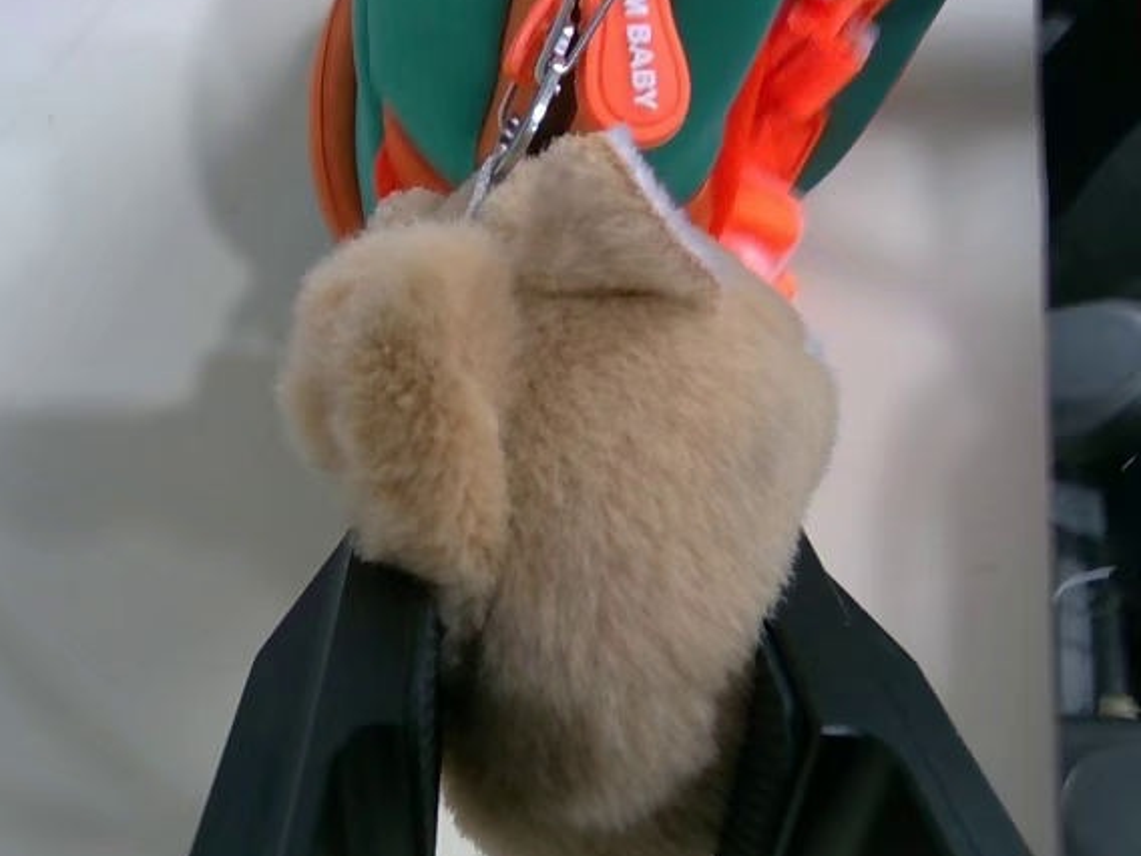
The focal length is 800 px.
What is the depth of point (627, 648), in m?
0.062
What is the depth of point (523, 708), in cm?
6.6
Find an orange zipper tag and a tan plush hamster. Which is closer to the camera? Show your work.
Orange zipper tag: at (631, 57), depth ≈ 10.2 cm
Tan plush hamster: at (559, 557), depth ≈ 6.3 cm
Depths: 6.3 < 10.2
Answer: tan plush hamster
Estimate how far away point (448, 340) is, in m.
0.062
